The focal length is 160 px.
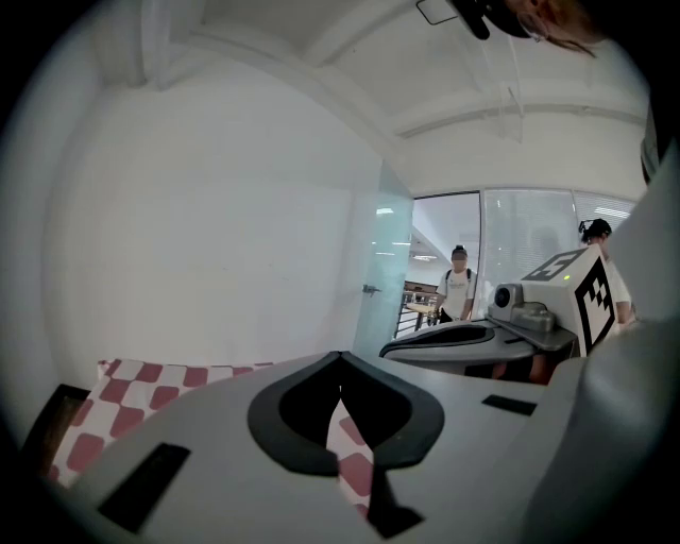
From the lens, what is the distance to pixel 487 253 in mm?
1368

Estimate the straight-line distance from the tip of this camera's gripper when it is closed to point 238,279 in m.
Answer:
1.000

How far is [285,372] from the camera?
0.239 ft

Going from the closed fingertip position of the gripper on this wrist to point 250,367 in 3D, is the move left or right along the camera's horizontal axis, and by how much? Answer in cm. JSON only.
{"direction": "left", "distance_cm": 29.6}

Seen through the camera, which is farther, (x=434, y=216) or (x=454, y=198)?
(x=434, y=216)

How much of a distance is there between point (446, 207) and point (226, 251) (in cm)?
267.4

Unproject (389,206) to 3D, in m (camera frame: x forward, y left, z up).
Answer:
(1.661, -0.557, 0.731)

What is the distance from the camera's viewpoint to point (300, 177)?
105.7 centimetres

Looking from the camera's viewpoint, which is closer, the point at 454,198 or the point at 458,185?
the point at 458,185

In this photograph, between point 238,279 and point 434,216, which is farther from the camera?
point 434,216

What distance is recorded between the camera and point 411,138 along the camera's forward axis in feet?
6.817

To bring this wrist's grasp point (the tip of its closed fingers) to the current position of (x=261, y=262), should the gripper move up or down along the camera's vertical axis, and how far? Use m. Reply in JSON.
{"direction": "up", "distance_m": 0.115}

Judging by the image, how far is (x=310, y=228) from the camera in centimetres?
117.4

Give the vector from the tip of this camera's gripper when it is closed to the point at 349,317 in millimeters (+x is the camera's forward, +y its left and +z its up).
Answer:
(1338, -84, -361)

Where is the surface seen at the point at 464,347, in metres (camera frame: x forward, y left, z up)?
(0.085, -0.084, -0.050)

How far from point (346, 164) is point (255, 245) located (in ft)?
3.561

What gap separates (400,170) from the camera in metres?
2.207

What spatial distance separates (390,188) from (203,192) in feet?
5.667

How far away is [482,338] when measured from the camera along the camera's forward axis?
0.297ft

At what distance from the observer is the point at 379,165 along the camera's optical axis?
1.586 m

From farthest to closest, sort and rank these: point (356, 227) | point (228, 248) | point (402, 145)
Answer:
point (402, 145) → point (356, 227) → point (228, 248)

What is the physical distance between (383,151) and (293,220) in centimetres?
188.5

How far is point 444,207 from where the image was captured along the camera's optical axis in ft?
6.677

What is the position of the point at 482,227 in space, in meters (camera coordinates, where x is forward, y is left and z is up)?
(1.412, -1.615, 0.502)

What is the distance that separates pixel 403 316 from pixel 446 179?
7.860ft

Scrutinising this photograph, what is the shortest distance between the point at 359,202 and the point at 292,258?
0.845 m

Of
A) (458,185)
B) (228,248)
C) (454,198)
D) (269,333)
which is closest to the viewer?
(228,248)
